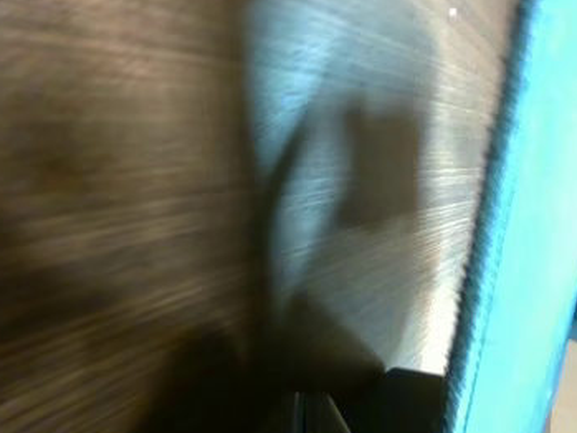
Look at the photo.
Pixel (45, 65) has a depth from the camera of 120 millimeters.
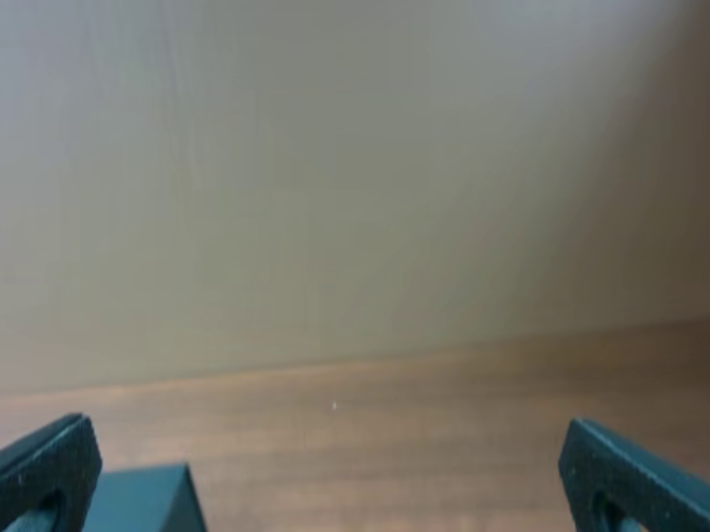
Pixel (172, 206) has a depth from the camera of 616 millimeters.
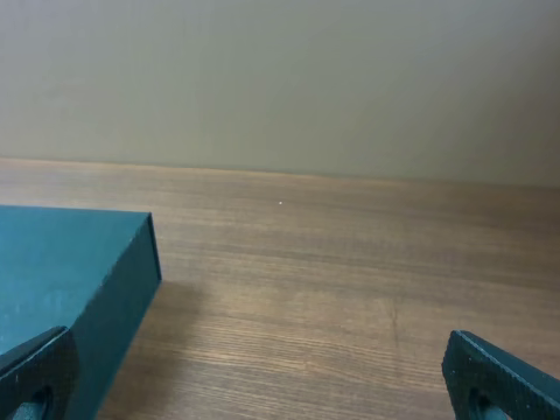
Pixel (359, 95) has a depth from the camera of 562 millimeters.
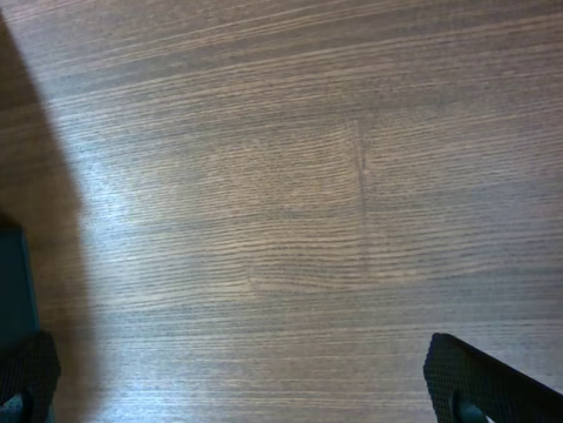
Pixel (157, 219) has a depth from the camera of 247 millimeters.
